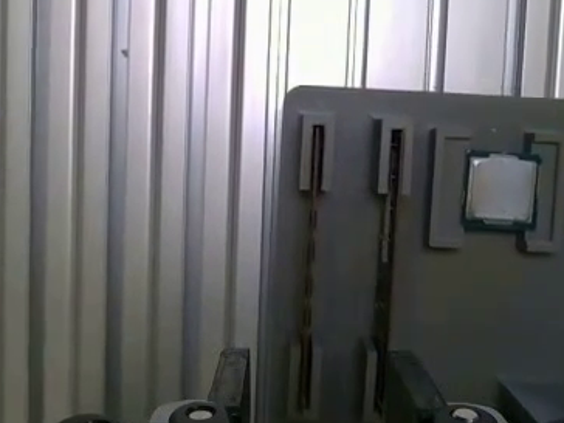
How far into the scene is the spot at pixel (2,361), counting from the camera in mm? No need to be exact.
317
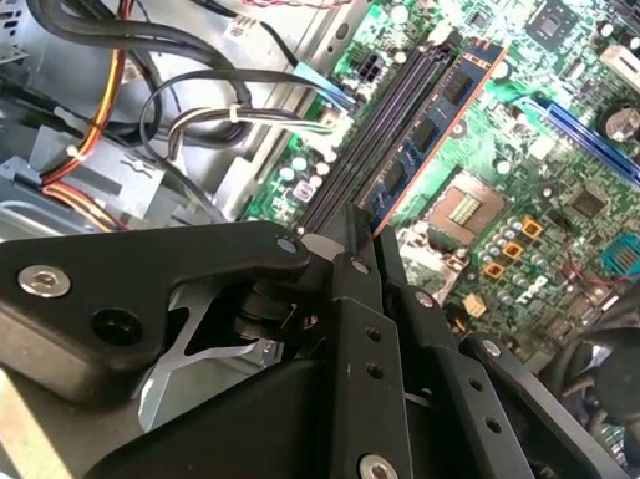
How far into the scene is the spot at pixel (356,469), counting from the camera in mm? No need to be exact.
60
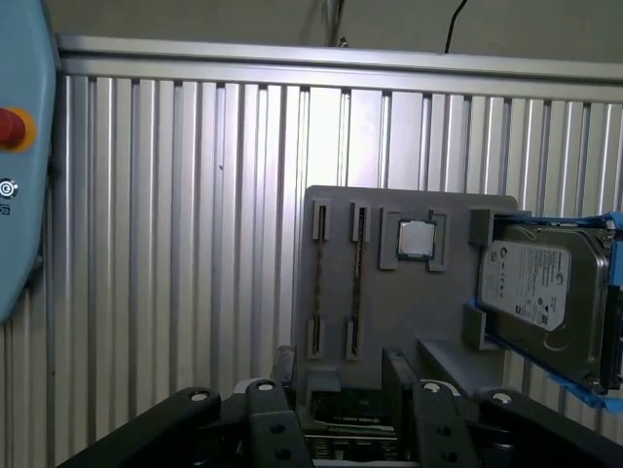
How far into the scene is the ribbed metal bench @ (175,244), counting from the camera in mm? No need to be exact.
369
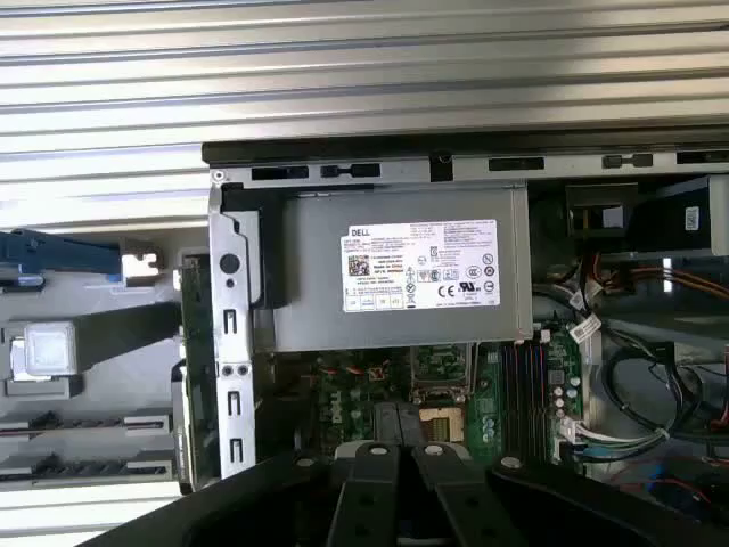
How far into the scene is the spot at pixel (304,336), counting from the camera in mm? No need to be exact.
222
